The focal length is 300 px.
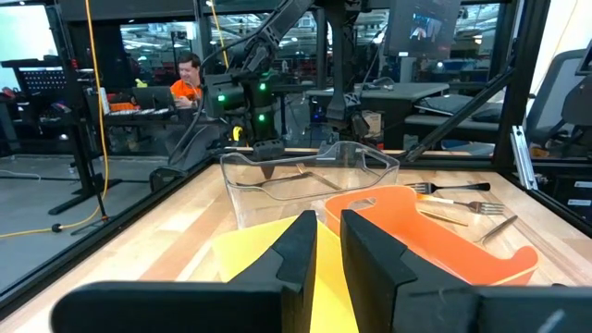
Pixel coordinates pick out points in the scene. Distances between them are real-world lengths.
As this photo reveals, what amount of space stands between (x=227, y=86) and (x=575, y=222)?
611 mm

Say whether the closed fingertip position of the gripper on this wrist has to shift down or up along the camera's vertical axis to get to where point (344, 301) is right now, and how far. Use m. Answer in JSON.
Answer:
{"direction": "down", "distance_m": 0.125}

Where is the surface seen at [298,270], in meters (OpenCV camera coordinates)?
(0.000, 0.021, 0.063)

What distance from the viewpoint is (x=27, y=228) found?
224.6cm

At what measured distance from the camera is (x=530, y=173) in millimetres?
593

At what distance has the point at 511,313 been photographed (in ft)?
0.116

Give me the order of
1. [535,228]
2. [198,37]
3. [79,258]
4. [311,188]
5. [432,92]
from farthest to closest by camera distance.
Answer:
[198,37], [432,92], [311,188], [535,228], [79,258]

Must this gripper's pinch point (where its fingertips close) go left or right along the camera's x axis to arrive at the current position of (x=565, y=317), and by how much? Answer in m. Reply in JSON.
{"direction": "right", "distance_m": 0.022}

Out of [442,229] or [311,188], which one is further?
[311,188]

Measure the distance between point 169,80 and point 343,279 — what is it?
378.1cm

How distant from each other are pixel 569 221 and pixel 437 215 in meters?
0.204

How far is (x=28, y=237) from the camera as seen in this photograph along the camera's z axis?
212.4 centimetres

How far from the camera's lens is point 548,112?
113.3 centimetres

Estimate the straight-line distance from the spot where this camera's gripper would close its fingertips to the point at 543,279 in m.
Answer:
0.386

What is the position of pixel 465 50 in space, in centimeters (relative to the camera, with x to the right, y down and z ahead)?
(183.4, -131.3, 326.3)

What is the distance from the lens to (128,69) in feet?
11.615

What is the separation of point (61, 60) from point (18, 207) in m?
1.490

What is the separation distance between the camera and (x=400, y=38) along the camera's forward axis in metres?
1.036

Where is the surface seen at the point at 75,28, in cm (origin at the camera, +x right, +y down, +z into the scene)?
(-198.2, -125.7, 262.8)

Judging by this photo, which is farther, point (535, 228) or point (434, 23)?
point (434, 23)

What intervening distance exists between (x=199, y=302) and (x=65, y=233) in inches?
108.97

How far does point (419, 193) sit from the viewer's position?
589 millimetres

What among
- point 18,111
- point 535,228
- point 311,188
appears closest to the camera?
point 535,228

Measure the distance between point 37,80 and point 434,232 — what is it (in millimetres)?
2739

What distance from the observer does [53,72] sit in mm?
2051

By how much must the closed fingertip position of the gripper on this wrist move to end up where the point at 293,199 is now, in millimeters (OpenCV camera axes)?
(-20, 37, 462)

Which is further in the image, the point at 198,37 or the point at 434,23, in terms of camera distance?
the point at 198,37
